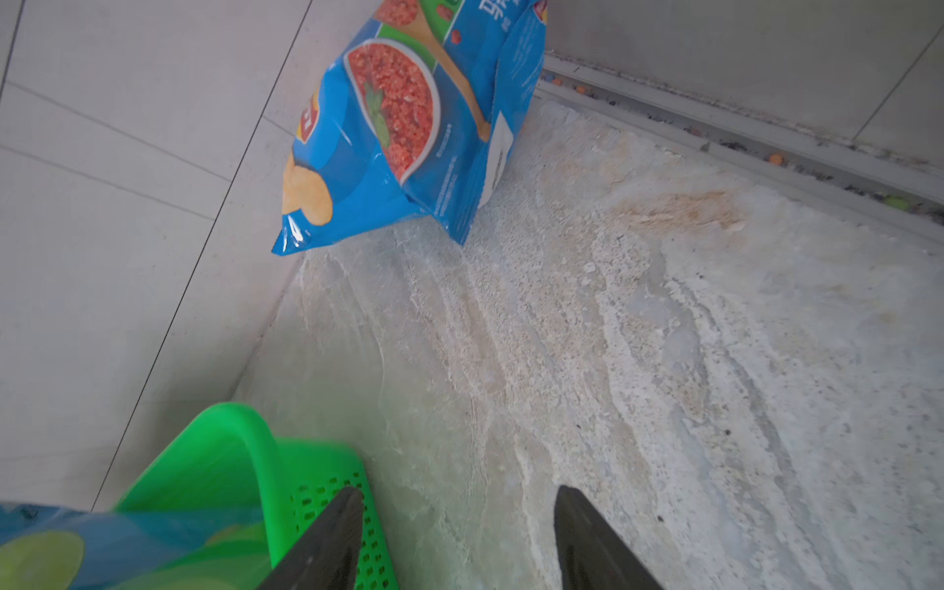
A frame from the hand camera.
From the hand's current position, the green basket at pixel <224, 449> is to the left.
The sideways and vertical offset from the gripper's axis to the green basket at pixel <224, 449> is 16.4 centimetres to the left and 9.5 centimetres down.
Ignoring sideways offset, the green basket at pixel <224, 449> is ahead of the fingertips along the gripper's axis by 10.1 centimetres.
